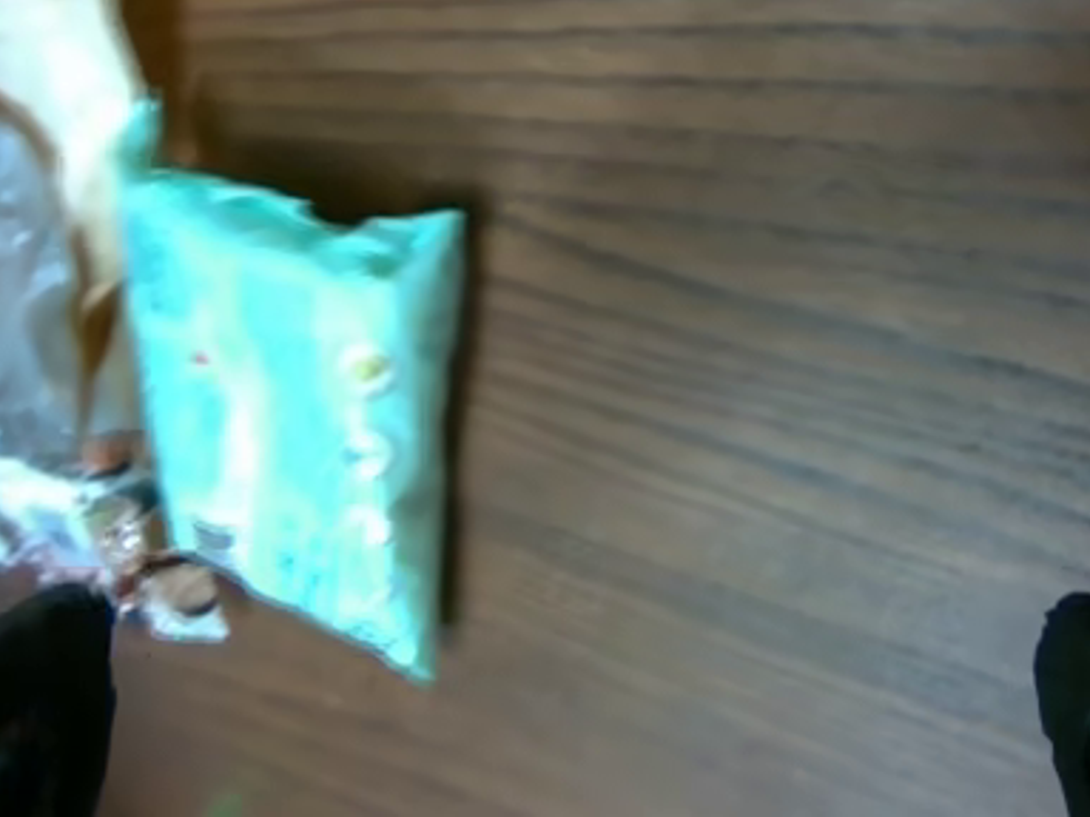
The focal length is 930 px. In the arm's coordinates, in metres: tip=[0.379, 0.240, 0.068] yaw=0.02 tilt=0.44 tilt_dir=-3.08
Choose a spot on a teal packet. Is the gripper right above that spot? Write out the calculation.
Teal packet: pixel (294, 308)
Spot straight below the gripper: (787, 339)
Offset right in the picture ~ -0.082 m
Offset up in the picture ~ 0.001 m
Picture right, in the arm's axes = (cos(yaw), sin(yaw)) = (cos(0.02), sin(0.02)) = (1.000, 0.020)
Picture up, in the arm's axes = (-sin(yaw), cos(yaw)) = (-0.020, 1.000)
Move = offset right * picture right + offset up * picture up = -0.082 * (1.000, 0.020) + 0.001 * (-0.020, 1.000) = (-0.082, -0.001) m
New position = tip + move = (0.379, 0.240) + (-0.082, -0.001) = (0.297, 0.239) m
Length of the move = sqrt((-0.082)**2 + (-0.001)**2) = 0.082 m
Lined up (within 0.02 m)? 0.082 >= 0.02, so no
